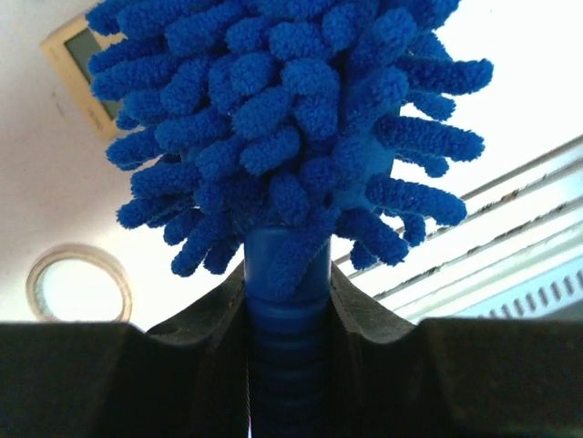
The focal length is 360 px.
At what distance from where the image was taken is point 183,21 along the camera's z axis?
81 mm

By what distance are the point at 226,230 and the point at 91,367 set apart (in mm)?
61

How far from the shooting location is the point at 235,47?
80 millimetres

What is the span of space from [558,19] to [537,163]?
3.95 inches

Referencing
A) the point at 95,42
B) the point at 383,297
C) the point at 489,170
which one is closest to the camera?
the point at 95,42

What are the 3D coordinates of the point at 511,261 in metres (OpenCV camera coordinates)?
(0.185, 0.036, 0.299)

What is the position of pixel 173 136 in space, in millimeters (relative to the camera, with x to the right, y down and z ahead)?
(-28, -20, 85)

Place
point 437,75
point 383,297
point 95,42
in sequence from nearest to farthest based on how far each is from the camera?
point 437,75
point 95,42
point 383,297

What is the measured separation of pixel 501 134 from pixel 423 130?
0.234m

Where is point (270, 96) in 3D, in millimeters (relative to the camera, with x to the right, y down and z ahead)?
(-5, -27, 78)

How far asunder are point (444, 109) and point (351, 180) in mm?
35

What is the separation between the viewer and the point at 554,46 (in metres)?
0.253

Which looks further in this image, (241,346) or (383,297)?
(383,297)

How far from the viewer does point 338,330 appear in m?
0.087

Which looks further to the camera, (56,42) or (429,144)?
(56,42)

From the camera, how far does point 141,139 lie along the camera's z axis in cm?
9.3

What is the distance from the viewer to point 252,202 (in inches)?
3.43

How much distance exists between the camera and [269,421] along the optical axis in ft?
0.344

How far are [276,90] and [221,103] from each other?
0.013 meters

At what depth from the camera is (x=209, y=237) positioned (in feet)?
0.309

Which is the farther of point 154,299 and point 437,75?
point 154,299

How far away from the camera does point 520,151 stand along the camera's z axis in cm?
27.4
